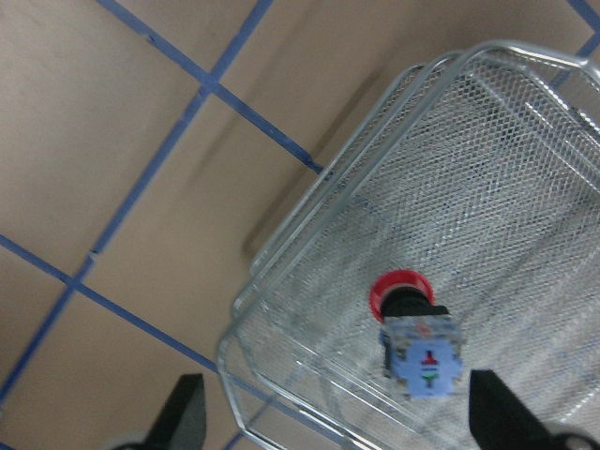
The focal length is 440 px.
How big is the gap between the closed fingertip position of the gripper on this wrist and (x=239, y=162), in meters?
0.267

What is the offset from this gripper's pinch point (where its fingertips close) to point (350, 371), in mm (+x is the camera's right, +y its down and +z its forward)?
(38, 94, 291)

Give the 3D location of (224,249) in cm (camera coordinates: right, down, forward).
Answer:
(-7.5, 2.4, 42.1)

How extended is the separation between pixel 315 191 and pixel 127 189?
0.565 feet

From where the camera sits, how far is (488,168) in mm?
383

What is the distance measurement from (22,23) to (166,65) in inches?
4.62

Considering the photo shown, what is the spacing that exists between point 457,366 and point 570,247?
0.255 metres

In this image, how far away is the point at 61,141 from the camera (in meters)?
0.382

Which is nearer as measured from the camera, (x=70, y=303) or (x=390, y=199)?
(x=390, y=199)

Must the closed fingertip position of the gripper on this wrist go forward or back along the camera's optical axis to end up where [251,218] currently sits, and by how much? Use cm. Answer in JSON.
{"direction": "forward", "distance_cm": 25.1}

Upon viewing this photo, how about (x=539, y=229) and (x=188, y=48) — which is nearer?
(x=188, y=48)

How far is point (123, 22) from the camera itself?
1.146 ft

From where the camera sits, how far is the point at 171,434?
11.1 cm

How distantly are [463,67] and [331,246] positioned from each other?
219 millimetres

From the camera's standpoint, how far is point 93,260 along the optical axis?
0.422m

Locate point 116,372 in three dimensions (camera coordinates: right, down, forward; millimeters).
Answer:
(-199, 159, 468)

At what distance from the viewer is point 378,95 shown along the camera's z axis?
0.373 m

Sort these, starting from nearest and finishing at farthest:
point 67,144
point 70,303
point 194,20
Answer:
point 194,20
point 67,144
point 70,303

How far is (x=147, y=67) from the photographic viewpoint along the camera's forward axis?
1.187ft

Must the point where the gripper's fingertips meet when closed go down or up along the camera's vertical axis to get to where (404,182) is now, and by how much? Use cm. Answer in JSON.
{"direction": "up", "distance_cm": 9.6}

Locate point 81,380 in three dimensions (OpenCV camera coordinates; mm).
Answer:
(-239, 168, 471)

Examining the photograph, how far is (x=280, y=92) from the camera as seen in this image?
0.371m

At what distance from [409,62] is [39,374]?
48.7 cm

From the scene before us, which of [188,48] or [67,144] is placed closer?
[188,48]

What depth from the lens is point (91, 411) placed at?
1.593 feet

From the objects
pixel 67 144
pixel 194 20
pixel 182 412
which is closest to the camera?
pixel 182 412

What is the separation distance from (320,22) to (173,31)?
0.118 meters
